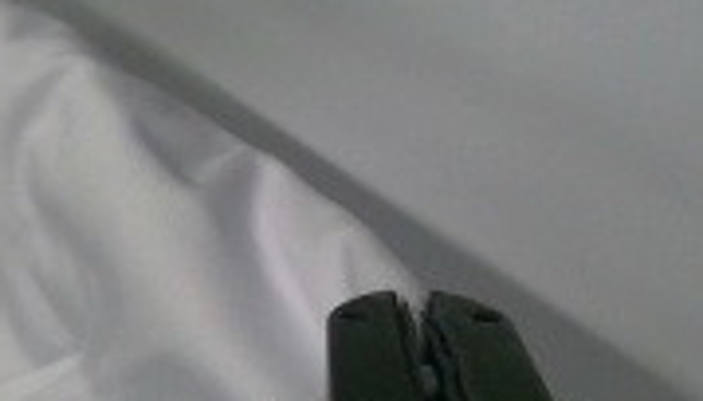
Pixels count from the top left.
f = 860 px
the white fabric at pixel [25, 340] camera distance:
18.6 cm
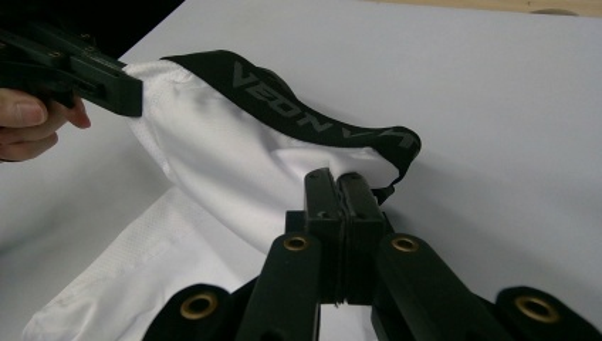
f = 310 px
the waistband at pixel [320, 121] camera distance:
15.3 cm
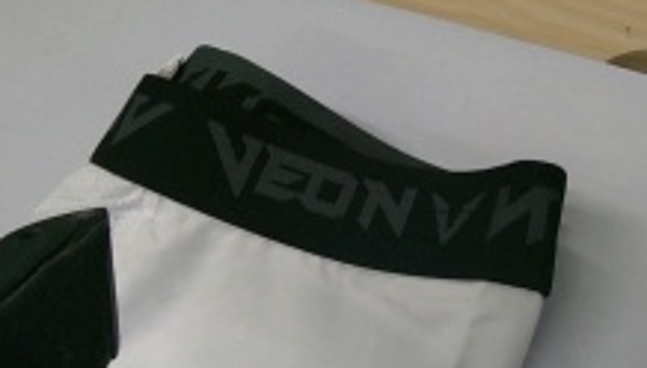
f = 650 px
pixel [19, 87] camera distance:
32.9 cm
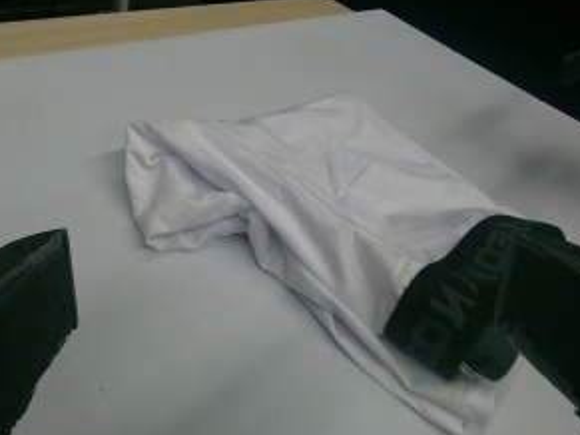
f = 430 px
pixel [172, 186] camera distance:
25.1 cm
